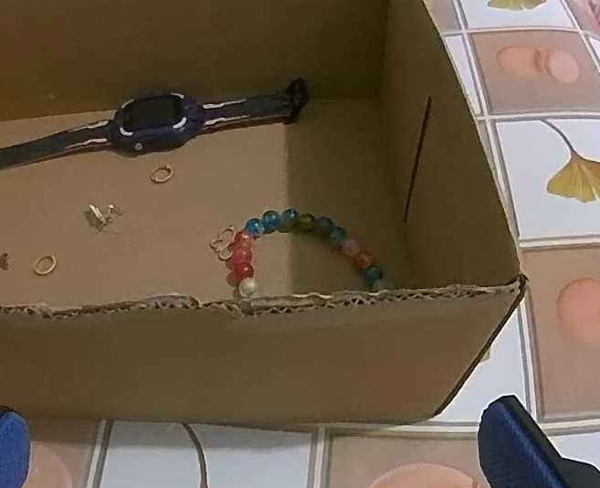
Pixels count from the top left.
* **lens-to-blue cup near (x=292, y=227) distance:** not in frame
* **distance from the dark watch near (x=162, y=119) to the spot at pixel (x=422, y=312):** 22.5 cm
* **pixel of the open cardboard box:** (x=165, y=355)
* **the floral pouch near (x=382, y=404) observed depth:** not in view
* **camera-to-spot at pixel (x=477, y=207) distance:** 17.9 cm
